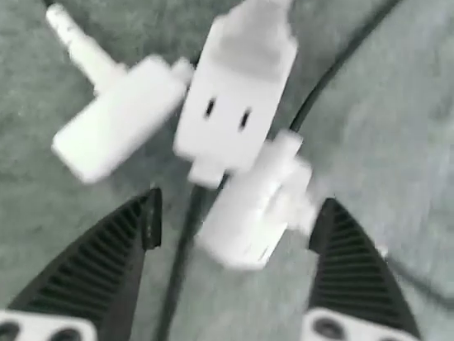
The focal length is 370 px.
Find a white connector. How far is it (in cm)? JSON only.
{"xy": [249, 51], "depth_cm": 11.0}
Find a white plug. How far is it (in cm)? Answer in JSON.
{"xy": [264, 201], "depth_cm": 14.1}
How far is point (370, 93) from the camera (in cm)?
16.9
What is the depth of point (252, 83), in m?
0.118
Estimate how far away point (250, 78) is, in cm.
11.7
